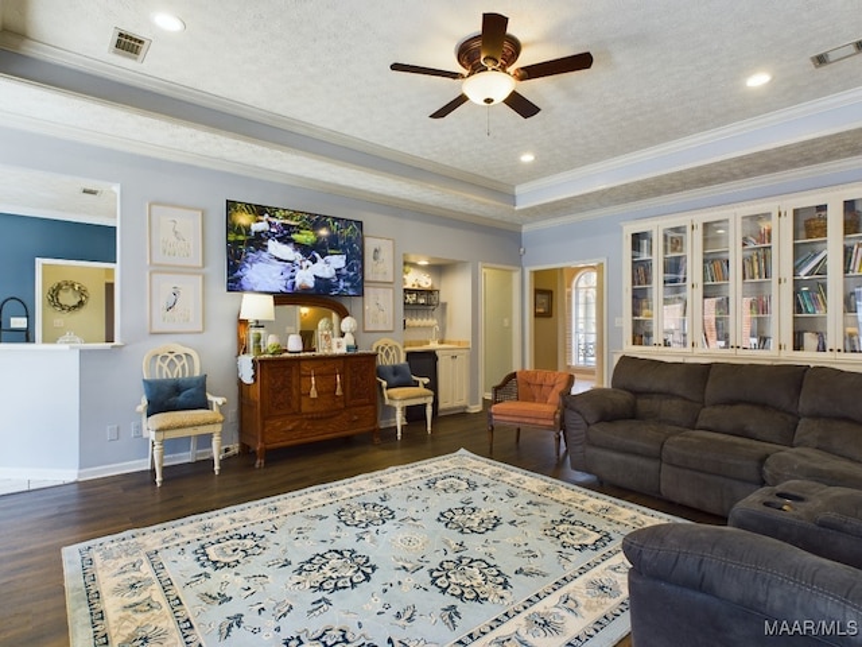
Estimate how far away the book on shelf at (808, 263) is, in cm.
441.8
